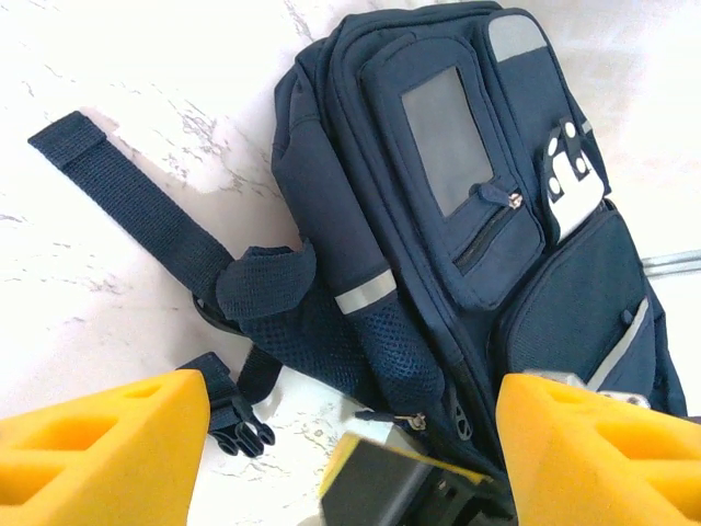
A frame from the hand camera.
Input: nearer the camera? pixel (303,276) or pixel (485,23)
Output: Going with pixel (303,276).
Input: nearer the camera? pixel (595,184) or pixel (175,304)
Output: Going with pixel (175,304).
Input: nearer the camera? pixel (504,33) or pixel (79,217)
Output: Going with pixel (79,217).
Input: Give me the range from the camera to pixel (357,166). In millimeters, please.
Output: Roughly 228mm from the viewpoint.
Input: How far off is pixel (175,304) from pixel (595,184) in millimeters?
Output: Roughly 363mm.
